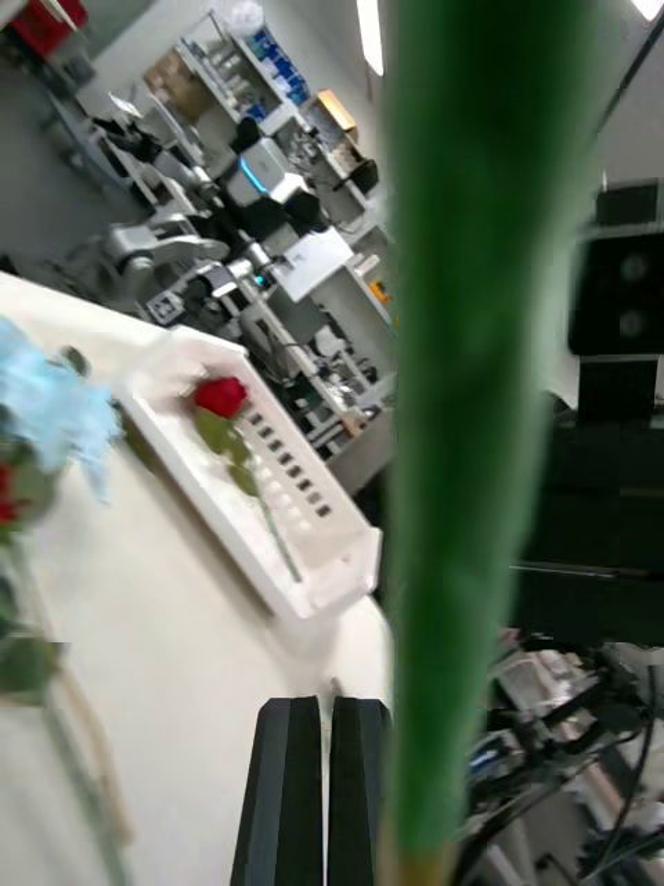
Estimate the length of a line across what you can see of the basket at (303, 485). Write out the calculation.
Real size ~ 35.9 cm
Edges: (156, 344), (351, 604)
Size in pixels = sqrt((351 - 156)**2 + (604 - 344)**2) = 325 px
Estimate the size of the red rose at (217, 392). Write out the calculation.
Real size ~ 6.9 cm
Edges: (200, 384), (244, 405)
Size in pixels = sqrt((244 - 200)**2 + (405 - 384)**2) = 49 px
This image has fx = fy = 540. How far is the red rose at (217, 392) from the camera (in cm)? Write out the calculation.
Depth = focal length * real size / size in pixels = 540 * 6.9 / 49 = 76.0 cm
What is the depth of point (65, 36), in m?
5.14
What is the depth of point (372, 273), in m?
5.76
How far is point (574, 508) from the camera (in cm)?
16.7
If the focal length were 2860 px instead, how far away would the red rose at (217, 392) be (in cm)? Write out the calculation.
Depth = focal length * real size / size in pixels = 2860 * 6.9 / 49 = 402.7 cm
